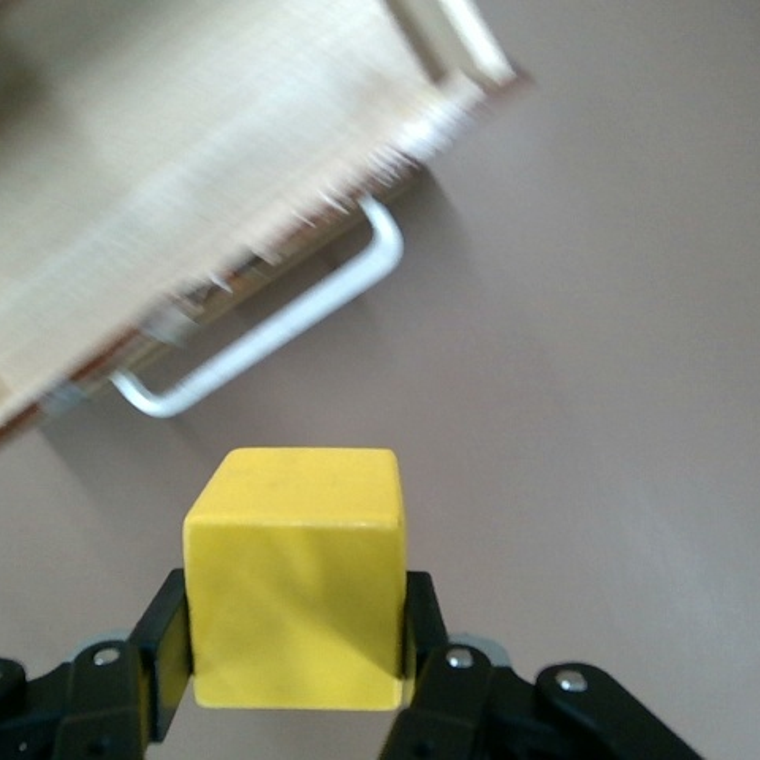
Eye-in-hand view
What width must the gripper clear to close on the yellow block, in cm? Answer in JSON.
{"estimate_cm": 5.0}
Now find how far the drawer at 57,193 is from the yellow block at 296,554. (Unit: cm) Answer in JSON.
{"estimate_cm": 28.2}
